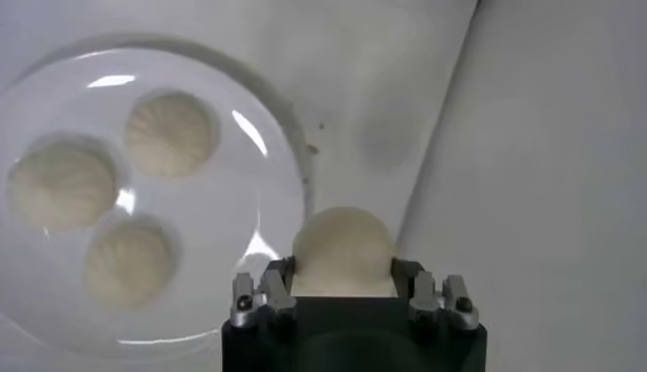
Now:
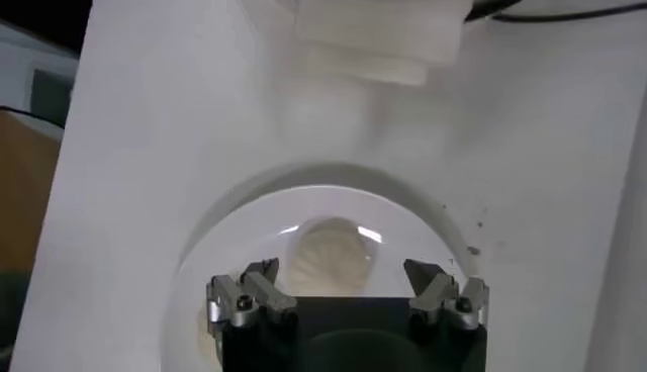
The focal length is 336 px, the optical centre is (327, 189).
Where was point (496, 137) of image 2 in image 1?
[347, 51]
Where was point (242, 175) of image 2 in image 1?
[81, 25]
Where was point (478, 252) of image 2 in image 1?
[317, 151]
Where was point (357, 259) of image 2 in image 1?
[197, 132]
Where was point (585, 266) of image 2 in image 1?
[403, 177]
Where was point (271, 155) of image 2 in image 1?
[119, 12]
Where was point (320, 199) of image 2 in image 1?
[166, 65]
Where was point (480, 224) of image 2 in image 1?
[322, 126]
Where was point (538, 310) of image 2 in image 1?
[360, 209]
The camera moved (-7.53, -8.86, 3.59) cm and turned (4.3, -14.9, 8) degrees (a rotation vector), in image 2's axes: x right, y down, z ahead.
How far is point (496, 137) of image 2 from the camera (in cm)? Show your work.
Match in image 1: (347, 51)
Lens distortion: small
Corrected for the turn = (347, 51) rotated by (-4.3, 14.9, -8) degrees = (418, 67)
Disparity in x = 418 - 496 = -78 px
Pixels from centre = 418 - 327 = 91 px
Depth = (focal length · move right - pixels from centre · move ahead) / disparity = (336 · (-7.53) - 91 · 3.59) / (-78) = (-2530.08 - 326.69) / (-78) = -2856.77 / (-78) = 36.6 cm
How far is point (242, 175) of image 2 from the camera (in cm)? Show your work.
Match in image 1: (81, 25)
Lens distortion: small
Corrected for the turn = (81, 25) rotated by (-4.3, 14.9, -8) degrees = (186, 99)
Disparity in y = 99 - 175 = -76 px
Pixels from centre = 99 - 189 = -90 px
Depth = (focal length · move down - pixels from centre · move ahead) / disparity = (336 · (-8.86) - (-90) · 3.59) / (-76) = (-2976.96 - (-323.1)) / (-76) = -2653.86 / (-76) = 34.9 cm
